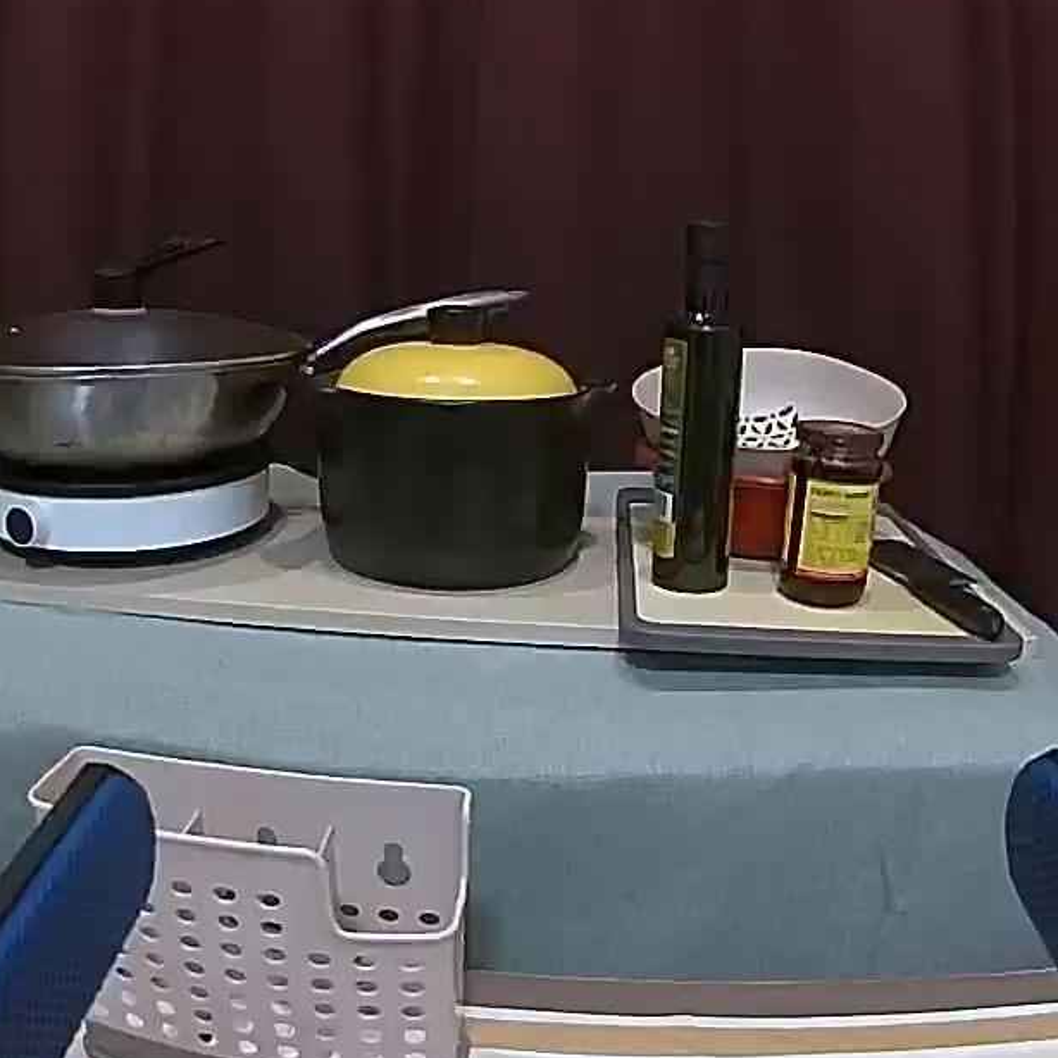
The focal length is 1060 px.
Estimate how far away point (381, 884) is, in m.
0.445
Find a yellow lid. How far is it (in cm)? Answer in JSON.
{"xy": [395, 371], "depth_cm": 77.4}
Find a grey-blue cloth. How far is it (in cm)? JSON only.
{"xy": [664, 822], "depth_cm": 62.1}
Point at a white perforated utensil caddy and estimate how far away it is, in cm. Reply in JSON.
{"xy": [290, 955], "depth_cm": 39.2}
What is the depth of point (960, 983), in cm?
51.3
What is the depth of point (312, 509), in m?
0.973
